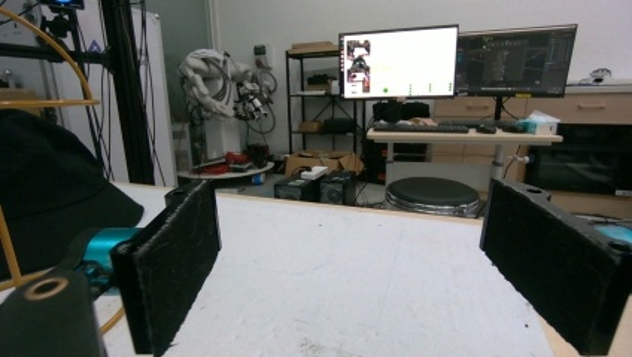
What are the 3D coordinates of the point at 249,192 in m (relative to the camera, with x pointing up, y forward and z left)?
(-0.130, 2.865, 0.583)

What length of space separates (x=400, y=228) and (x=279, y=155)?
314.6 cm

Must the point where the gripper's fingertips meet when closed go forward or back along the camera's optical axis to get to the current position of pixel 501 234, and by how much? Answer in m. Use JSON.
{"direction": "back", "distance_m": 0.021}

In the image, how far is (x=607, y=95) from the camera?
1.99 metres

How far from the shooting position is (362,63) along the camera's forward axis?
69.41 inches

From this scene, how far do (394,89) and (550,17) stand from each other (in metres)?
1.73

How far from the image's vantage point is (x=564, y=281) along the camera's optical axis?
71mm

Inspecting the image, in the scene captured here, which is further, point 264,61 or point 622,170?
point 264,61

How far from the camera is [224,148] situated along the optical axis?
3.17 metres

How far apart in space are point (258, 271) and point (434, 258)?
0.19m

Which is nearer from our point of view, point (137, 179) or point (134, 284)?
point (134, 284)

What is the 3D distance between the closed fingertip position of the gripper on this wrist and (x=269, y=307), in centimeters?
19.7

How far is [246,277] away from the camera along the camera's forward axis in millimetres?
318

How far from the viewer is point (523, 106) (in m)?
2.17

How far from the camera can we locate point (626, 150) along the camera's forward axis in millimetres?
2023

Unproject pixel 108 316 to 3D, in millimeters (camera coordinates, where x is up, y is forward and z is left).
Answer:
(-112, 259, 167)

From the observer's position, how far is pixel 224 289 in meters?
0.30

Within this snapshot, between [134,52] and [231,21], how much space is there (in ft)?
7.89

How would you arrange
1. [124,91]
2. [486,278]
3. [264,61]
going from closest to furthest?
[486,278] < [124,91] < [264,61]

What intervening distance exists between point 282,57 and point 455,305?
3466 mm

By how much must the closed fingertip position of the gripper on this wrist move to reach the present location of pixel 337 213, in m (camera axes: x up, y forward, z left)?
(-0.047, 0.378, -0.024)

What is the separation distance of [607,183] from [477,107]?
0.95 metres

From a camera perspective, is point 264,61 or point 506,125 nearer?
point 506,125

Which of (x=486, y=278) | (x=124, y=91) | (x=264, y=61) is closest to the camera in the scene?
(x=486, y=278)

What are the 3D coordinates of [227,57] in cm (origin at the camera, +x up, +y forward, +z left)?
(112.5, 300.4, 82.2)

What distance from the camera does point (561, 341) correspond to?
0.23 meters

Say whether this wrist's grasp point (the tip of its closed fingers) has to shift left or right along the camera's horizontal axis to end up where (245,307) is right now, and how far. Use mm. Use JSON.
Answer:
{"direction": "left", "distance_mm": 69}
